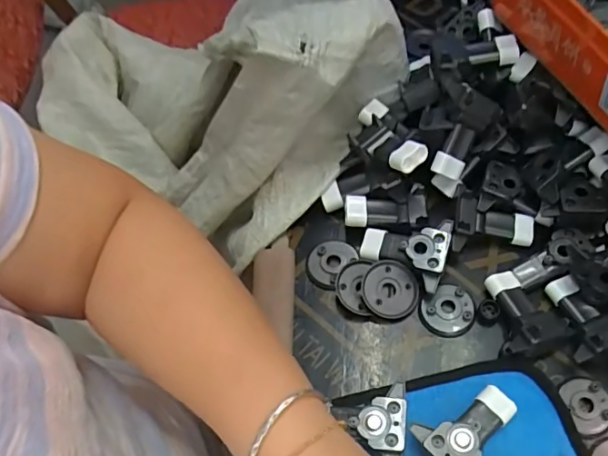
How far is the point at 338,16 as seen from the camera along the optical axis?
0.39m

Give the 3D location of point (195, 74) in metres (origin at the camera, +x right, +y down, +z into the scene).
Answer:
(-0.141, -0.207, 0.808)

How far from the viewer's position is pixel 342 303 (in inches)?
15.08

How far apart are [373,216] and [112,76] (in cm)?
55.7

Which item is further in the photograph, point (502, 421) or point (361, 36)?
point (361, 36)

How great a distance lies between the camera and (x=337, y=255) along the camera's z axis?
15.93 inches

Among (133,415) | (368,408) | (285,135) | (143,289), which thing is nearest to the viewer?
(143,289)

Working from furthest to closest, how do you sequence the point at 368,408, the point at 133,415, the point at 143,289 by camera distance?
the point at 133,415
the point at 368,408
the point at 143,289

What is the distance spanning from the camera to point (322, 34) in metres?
0.38

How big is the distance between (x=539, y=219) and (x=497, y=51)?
13.3 cm

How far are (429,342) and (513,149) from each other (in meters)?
0.17

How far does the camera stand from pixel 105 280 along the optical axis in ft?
0.98

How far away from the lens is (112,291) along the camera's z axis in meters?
0.29

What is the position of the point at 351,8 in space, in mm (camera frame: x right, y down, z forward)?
(37, -148, 389)

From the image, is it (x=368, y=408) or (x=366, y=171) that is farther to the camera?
(x=366, y=171)

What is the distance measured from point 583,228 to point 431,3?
1.016 feet

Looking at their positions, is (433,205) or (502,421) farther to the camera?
(433,205)

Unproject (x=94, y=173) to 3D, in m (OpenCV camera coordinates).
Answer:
(-0.114, -0.027, 0.325)

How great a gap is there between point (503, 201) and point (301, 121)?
163mm

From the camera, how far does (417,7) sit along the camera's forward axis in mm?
567

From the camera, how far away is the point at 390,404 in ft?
1.03

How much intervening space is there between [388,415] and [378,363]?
50 mm

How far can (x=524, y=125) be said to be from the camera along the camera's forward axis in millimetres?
393
